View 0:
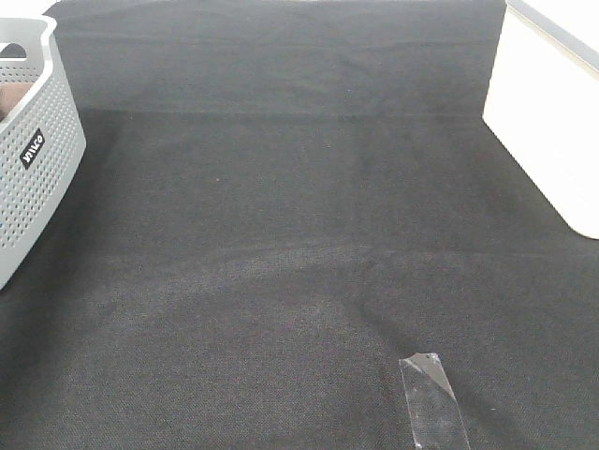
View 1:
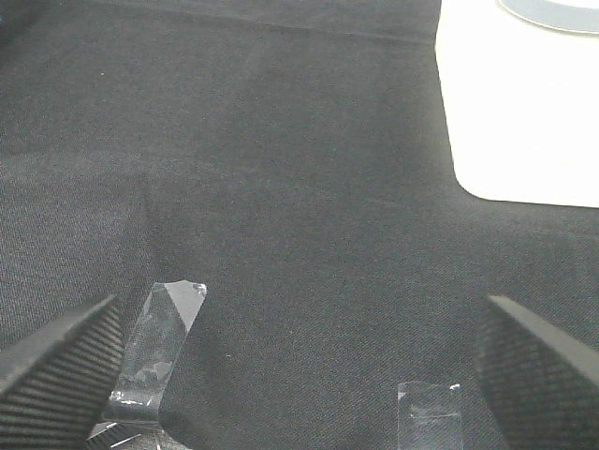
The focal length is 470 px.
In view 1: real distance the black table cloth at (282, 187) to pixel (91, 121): 23.4 cm.
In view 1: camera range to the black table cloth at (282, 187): 47.0 cm.
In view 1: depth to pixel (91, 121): 52.6 cm.
